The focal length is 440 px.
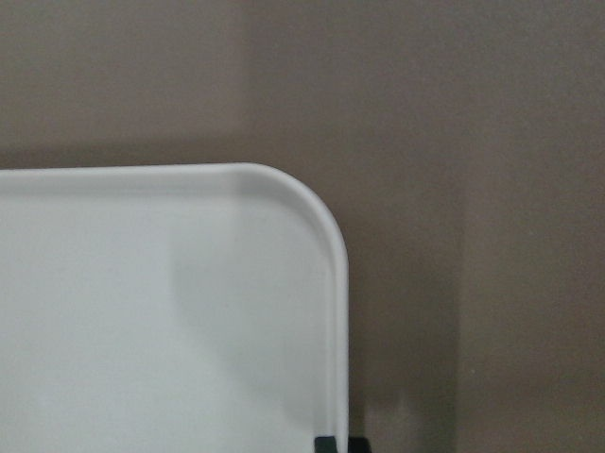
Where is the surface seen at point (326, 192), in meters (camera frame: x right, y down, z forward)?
(0.008, -0.012, 0.159)

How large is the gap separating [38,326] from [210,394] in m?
0.084

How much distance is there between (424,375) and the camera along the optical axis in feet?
0.507

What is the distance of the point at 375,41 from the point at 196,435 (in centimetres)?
16.3

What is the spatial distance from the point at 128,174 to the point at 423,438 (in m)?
0.151

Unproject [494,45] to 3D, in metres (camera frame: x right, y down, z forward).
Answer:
(0.060, -0.056, 0.136)

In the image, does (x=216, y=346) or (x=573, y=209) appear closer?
(x=573, y=209)

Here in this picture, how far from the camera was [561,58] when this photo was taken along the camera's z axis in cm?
13.0

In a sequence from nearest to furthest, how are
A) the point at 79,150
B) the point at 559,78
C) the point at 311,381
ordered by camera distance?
the point at 559,78, the point at 311,381, the point at 79,150

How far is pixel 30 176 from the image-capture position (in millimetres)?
187

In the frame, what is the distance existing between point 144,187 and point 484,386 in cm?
14.7

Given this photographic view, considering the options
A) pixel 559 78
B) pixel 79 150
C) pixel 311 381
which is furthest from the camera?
pixel 79 150

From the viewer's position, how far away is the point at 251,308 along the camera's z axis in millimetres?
166

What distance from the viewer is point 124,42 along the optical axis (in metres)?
0.184

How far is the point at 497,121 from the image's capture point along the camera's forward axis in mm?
138

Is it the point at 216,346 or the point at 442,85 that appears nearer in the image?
the point at 442,85

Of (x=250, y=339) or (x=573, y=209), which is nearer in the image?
(x=573, y=209)

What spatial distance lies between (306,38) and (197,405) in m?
0.146

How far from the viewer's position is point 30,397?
0.191m

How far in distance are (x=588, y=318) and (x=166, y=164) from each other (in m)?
0.162

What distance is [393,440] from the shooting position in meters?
0.161

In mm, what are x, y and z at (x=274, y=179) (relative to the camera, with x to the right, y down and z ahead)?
(-11, -17, 160)

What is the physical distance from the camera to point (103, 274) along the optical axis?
0.183m
